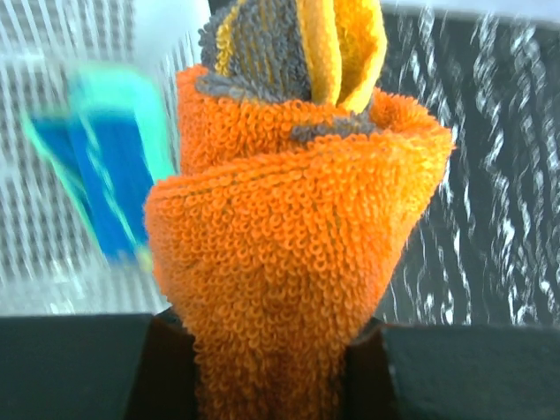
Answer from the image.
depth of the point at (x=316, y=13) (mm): 76
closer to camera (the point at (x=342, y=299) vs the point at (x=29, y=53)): point at (x=342, y=299)
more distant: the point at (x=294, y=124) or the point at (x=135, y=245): point at (x=135, y=245)
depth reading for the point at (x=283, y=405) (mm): 62
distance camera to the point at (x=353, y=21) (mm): 81
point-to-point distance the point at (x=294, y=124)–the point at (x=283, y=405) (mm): 53
